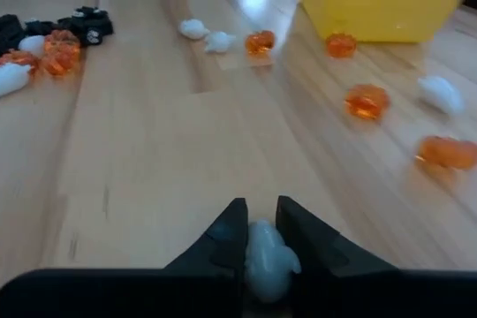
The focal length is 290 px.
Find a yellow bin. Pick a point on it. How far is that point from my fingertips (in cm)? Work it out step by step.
Where the fingertips would meet: at (260, 208), depth ≈ 10.9 cm
Yellow bin: at (379, 20), depth ≈ 21.8 cm
Ahead = object depth − fingertip depth = 21.8 − 10.9 = 10.9 cm
Right of the fingertips ≈ 10.2 cm
Down from the fingertips ≈ -12.5 cm
Distance = √(ahead² + right² + down²) = √(10.9² + 10.2² + (-12.5)²) = 19.5 cm
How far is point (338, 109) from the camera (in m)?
0.15
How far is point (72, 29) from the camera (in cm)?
19.3
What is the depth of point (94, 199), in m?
0.10
